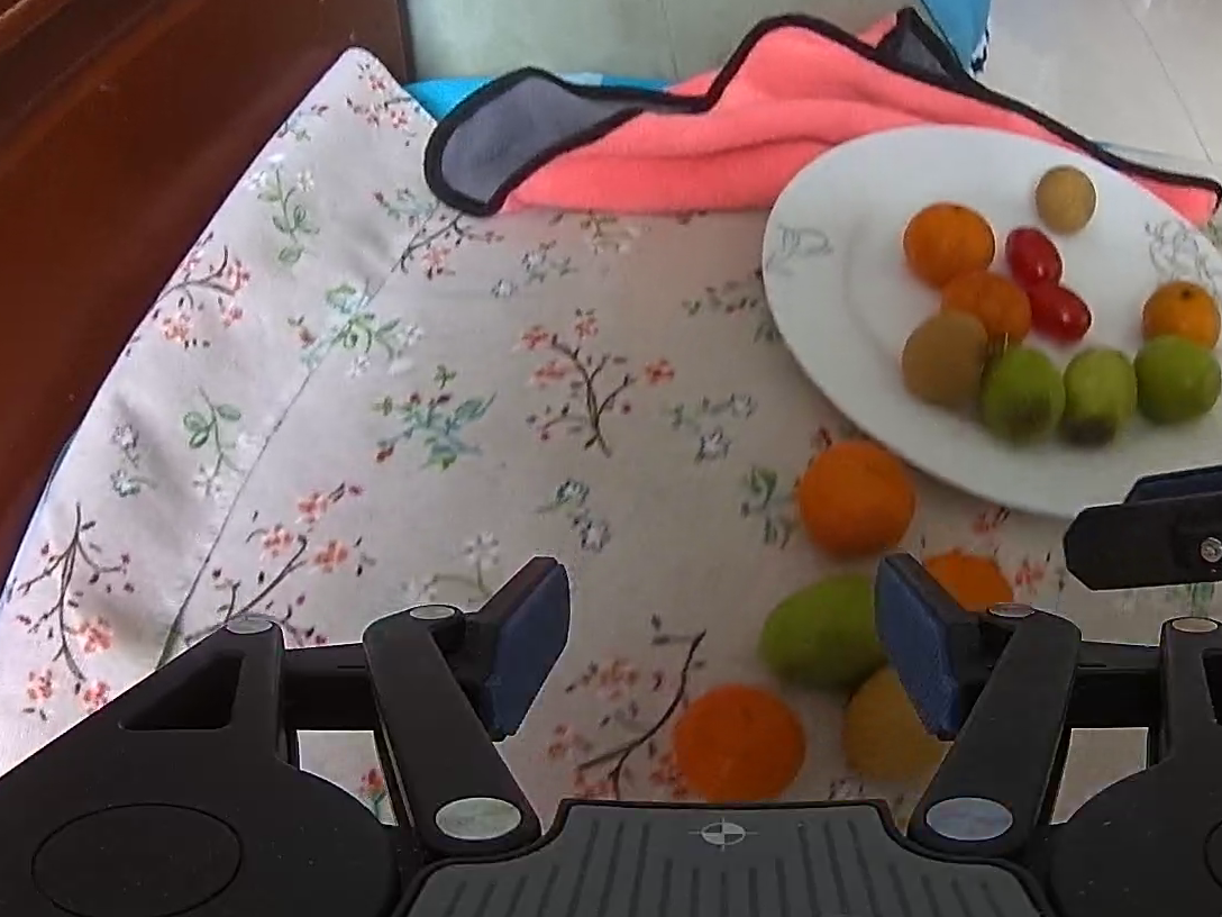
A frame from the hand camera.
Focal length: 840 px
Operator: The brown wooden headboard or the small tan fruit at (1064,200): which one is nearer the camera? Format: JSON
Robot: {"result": "brown wooden headboard"}
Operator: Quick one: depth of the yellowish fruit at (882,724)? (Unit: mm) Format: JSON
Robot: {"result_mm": 182}
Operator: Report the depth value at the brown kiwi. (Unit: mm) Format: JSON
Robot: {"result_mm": 258}
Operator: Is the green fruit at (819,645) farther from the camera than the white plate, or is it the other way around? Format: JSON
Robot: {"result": "white plate"}
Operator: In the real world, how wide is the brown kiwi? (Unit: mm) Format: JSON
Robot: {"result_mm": 26}
